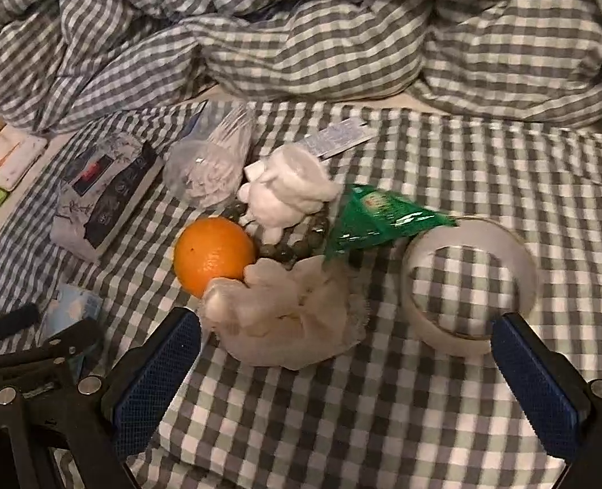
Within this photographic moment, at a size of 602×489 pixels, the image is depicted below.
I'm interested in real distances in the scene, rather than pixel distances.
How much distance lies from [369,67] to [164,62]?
0.238m

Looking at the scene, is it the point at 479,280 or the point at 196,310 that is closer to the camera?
the point at 479,280

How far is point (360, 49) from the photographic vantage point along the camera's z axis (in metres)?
0.282

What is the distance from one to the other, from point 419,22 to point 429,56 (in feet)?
0.124

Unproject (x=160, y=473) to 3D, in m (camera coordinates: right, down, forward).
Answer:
(-0.088, 0.137, 0.164)

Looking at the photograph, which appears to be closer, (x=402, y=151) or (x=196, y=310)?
(x=196, y=310)

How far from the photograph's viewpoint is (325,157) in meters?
0.287

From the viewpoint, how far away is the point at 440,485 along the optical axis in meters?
0.142

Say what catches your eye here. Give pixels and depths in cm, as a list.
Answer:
- tape roll [470, 284]: 20.4 cm
- heaped checked duvet [405, 1]: 24.1 cm
- white figurine [288, 188]: 22.4 cm
- crumpled white bag [285, 318]: 18.4 cm
- green packet [382, 219]: 20.2 cm
- crushed bottle [212, 160]: 26.2 cm

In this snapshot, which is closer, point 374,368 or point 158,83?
point 374,368

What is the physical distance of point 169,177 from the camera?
265mm

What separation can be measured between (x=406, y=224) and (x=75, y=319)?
0.239 metres

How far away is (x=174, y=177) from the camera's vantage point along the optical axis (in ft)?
0.881

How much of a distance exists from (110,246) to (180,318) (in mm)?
226

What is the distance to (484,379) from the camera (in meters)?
0.168

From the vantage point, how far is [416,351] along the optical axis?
18.9 centimetres

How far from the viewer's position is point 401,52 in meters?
0.274

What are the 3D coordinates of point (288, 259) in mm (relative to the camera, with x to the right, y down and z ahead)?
(-9, 10, 246)
